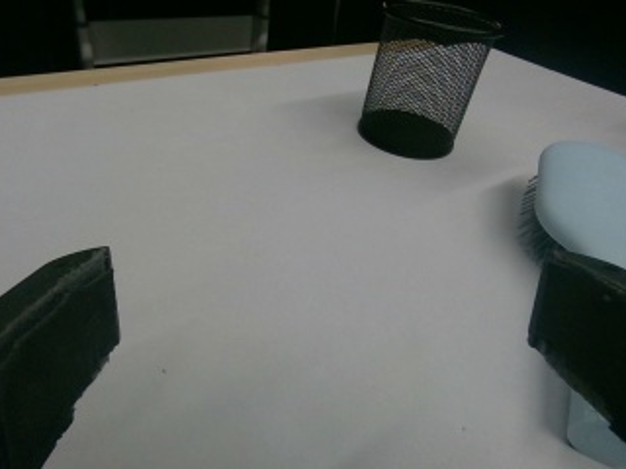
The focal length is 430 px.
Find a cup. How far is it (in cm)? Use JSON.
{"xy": [429, 79], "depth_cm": 30.2}
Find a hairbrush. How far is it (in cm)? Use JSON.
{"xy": [601, 204], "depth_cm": 24.5}
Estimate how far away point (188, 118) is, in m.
0.349
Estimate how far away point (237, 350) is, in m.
0.183
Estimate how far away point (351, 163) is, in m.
0.326
